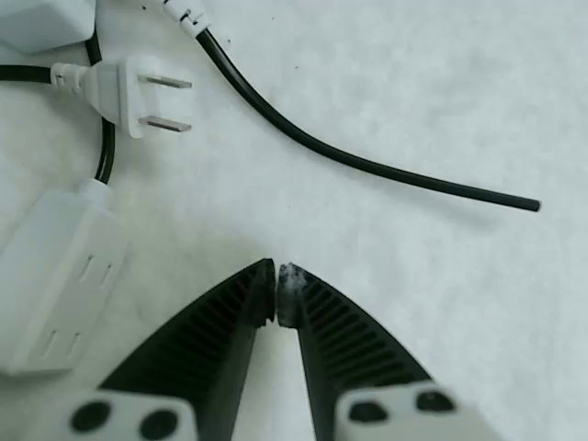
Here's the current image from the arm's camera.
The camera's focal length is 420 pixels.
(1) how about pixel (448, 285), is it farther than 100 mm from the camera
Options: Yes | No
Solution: Yes
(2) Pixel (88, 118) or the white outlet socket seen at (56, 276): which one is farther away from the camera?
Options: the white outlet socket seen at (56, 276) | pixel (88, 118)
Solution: pixel (88, 118)
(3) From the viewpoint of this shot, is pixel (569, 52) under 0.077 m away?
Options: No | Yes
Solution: No
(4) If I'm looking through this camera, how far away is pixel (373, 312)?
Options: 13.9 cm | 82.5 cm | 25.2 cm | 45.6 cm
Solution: 13.9 cm
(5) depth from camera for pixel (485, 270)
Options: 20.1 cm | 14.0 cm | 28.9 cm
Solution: 14.0 cm
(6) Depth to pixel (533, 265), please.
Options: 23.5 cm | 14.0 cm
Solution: 14.0 cm
